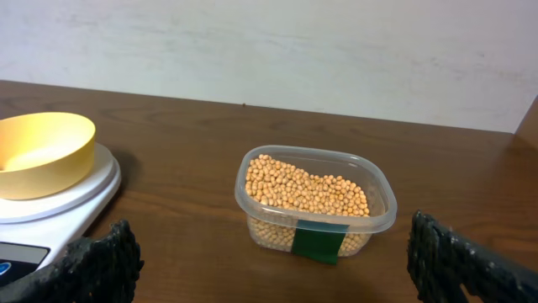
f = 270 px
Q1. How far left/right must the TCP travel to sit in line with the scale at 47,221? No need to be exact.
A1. 22 centimeters to the left

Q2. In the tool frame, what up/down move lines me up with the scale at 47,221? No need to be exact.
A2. 10 centimeters down

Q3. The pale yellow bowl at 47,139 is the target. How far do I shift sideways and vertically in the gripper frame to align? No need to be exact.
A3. 26 centimeters to the left, then 5 centimeters down

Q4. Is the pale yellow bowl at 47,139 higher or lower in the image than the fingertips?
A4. higher

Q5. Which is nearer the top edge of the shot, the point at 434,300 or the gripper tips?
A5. the gripper tips

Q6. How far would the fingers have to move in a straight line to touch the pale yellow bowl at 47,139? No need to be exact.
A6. 35 centimeters

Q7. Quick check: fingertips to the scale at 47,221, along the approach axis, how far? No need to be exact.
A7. 14 centimeters

